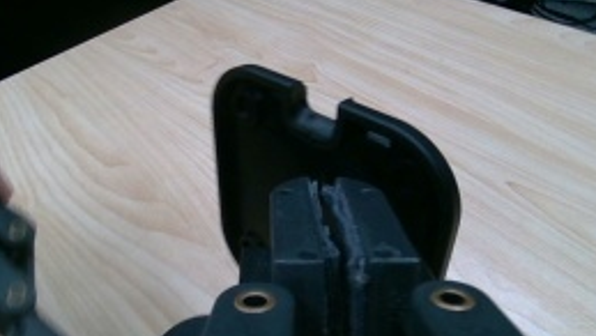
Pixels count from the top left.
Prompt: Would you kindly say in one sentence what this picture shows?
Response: A black robotic gripper is at a black, rounded plastic piece with a notch in its edge, above a light wood-grain surface.

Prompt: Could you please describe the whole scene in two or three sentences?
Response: The view looks past a dark gripper, with brass-coloured rings at its base, towards a light surface with a wood-grain pattern. A black, shell-like plastic piece with rounded corners and a notched edge is at the gripper's jaws. The top corners of the image are dark, and part of another dark object shows at the left edge.

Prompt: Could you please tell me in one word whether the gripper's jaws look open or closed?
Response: Closed

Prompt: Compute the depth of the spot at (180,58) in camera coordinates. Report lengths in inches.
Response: 18.4 in

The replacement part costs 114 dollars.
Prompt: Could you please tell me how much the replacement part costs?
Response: 114 dollars

